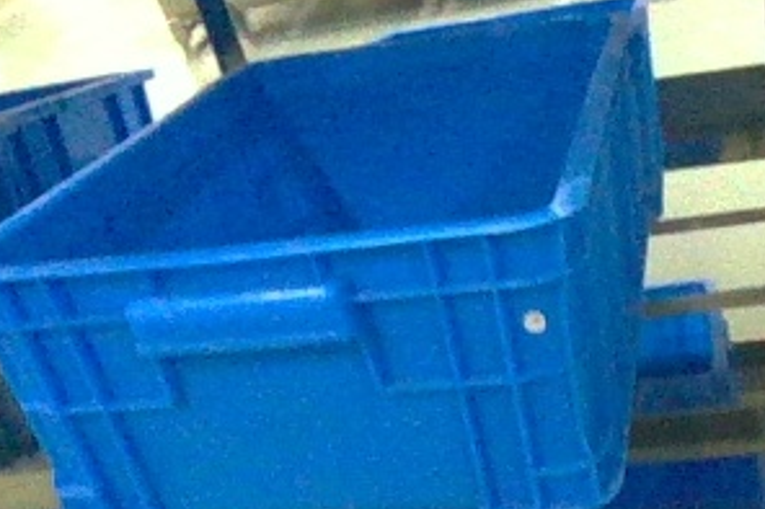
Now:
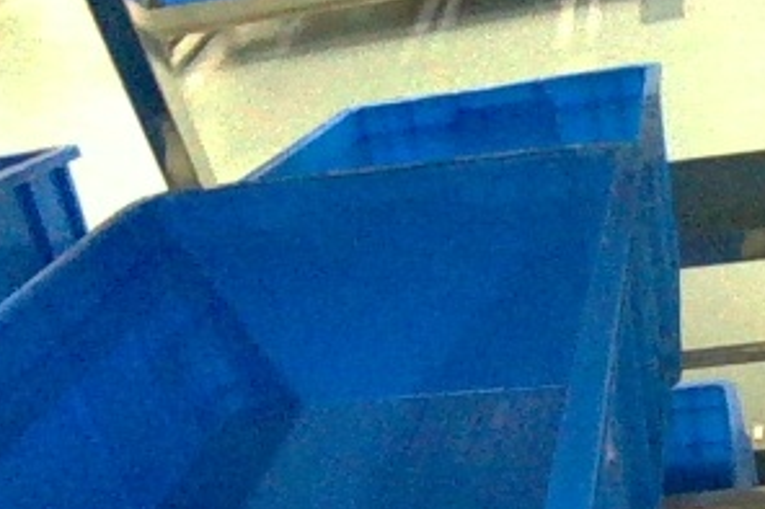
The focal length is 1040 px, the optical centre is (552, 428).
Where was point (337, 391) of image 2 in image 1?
[391, 225]
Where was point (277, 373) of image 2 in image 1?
[344, 210]
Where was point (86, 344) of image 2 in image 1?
[213, 160]
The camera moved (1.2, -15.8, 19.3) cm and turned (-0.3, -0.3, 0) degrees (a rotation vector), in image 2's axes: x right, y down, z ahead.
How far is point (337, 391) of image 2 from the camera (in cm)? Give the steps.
In image 1: (391, 225)
Lens distortion: small
Without the rotation = (391, 225) rotated by (0.3, 0.3, 0) degrees = (396, 220)
Shift in y = 220 − 391 = -171 px
Pixels from centre = 220 − 428 = -208 px
Depth = (focal length × move down − pixels from centre × move ahead) / shift = (1040 × (-15.8) − (-208) × 19.3) / (-171) = (-16432 − (-4014.4)) / (-171) = -12417.6 / (-171) = 72.6 cm
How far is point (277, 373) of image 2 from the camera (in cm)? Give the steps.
In image 1: (344, 210)
Lens distortion: small
Without the rotation = (344, 210) rotated by (0.3, 0.3, 0) degrees = (349, 205)
Shift in y = 205 − 373 = -168 px
Pixels from centre = 205 − 428 = -223 px
Depth = (focal length × move down − pixels from centre × move ahead) / shift = (1040 × (-15.8) − (-223) × 19.3) / (-168) = (-16432 − (-4303.9)) / (-168) = -12128.1 / (-168) = 72.2 cm
